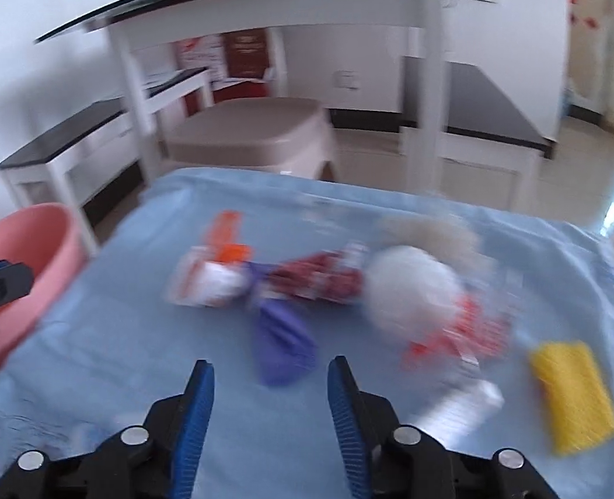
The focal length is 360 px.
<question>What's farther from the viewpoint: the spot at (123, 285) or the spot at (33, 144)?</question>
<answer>the spot at (33, 144)</answer>
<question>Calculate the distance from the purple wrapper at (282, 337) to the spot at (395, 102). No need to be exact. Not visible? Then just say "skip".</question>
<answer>1.75 m</answer>
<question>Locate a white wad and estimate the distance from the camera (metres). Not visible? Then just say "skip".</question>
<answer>(408, 293), 0.20 m</answer>
